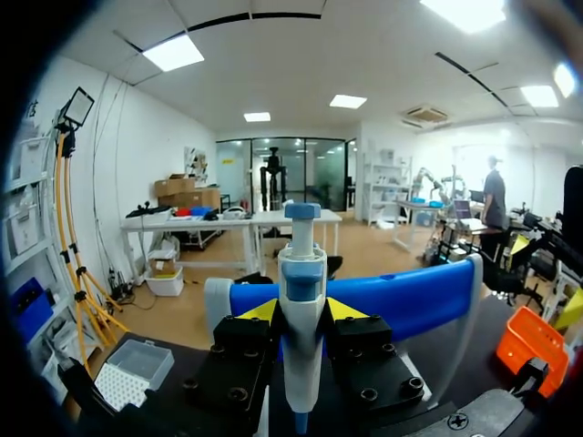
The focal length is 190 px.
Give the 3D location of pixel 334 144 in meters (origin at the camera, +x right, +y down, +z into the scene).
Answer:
(1.019, -2.524, 5.391)

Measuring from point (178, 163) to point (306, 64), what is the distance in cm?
291.6

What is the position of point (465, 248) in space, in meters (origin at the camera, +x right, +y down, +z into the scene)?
(2.269, 0.276, 1.935)

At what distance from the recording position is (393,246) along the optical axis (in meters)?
3.003

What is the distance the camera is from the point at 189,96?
89.28 inches

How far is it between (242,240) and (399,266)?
2.572 m

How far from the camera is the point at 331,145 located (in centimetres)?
539.8

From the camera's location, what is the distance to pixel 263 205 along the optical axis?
121.72 inches

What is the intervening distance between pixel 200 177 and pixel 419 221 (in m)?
5.623

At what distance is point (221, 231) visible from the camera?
12.572 ft

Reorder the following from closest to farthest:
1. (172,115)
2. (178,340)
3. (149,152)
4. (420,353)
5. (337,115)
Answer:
(420,353) → (178,340) → (149,152) → (172,115) → (337,115)

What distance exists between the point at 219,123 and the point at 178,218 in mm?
3747

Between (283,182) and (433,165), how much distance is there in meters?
4.236

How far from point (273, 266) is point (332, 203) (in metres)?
3.824

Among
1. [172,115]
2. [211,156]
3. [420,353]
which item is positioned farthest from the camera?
[211,156]

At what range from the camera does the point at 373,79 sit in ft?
6.619

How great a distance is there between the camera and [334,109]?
138.07 inches

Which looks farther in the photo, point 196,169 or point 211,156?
point 211,156

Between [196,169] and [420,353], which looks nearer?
[420,353]

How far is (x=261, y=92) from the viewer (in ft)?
8.693

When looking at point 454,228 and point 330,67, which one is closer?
point 454,228

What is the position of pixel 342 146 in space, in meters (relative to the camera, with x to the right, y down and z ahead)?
(1.246, -2.485, 5.411)

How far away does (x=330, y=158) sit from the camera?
550.3 cm
